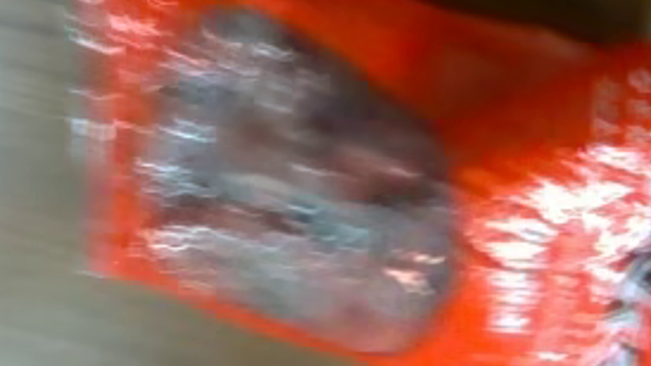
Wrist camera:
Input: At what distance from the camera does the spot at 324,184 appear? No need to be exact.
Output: 6 inches
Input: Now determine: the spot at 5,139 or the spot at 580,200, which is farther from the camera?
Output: the spot at 5,139
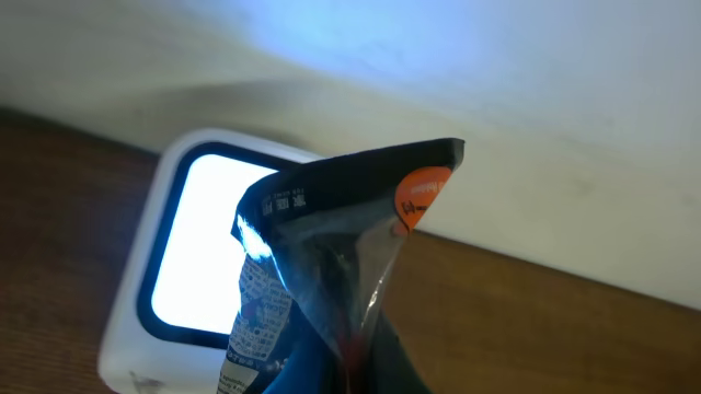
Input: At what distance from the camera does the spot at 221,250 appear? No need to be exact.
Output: 6 inches
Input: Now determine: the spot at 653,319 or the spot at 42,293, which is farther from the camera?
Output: the spot at 653,319
